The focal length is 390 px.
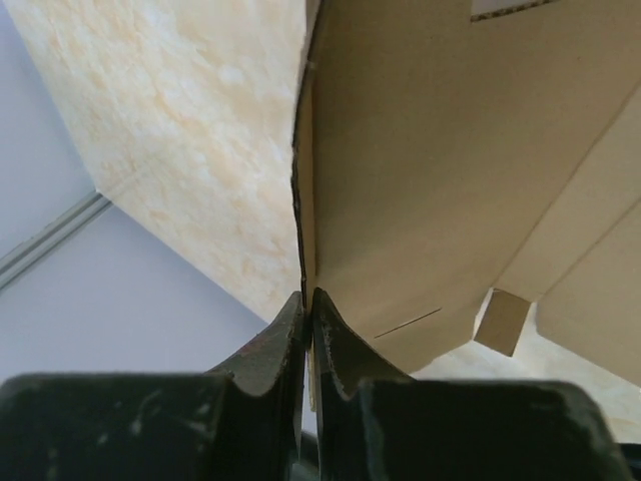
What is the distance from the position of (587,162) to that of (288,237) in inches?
10.65

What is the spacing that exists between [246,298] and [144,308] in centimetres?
19.1

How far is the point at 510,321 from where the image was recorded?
26.2 cm

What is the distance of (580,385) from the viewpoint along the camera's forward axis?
0.965 ft

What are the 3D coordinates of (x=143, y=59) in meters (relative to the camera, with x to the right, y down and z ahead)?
(-0.147, -0.153, 0.322)

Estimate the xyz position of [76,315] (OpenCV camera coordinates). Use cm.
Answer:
(-40.2, 11.7, 64.1)

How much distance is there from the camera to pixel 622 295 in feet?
0.692

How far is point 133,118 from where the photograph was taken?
410 mm

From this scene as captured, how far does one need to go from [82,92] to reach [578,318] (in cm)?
51.6

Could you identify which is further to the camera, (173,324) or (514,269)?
(173,324)

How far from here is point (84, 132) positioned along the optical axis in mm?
524

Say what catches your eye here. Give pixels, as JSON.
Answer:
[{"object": "paper box", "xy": [451, 150]}]

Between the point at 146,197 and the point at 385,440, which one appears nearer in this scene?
the point at 385,440

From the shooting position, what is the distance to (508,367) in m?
0.335

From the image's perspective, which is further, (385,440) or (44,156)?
(44,156)

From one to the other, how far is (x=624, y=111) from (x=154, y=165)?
446mm

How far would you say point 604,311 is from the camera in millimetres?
226

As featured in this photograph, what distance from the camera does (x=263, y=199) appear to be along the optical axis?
1.222 feet
